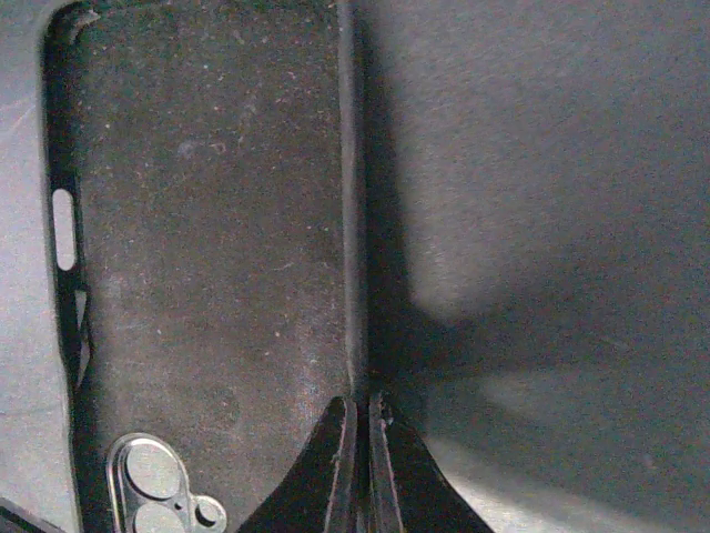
the point at x=284, y=279 z-depth - 0.112 meters
the point at x=394, y=287 camera distance - 0.103 meters
3D dist the point at x=324, y=399 to the point at x=227, y=329 - 0.033 meters
